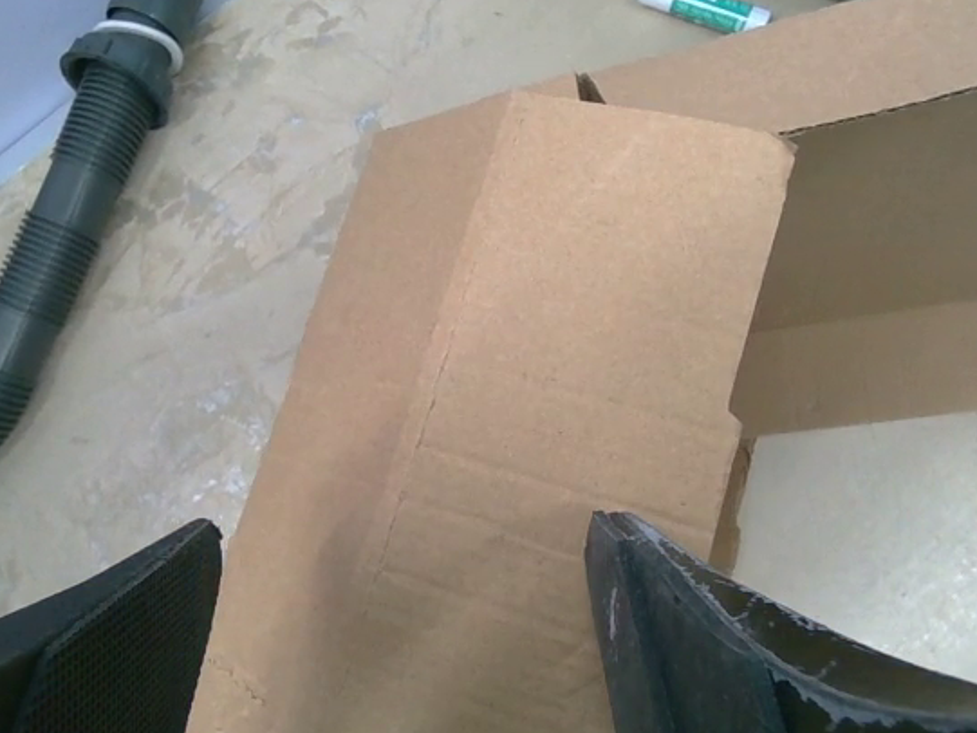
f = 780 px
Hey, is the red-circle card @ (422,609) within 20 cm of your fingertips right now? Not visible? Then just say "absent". absent
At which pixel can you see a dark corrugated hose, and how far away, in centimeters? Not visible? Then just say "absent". (20,338), 46 cm
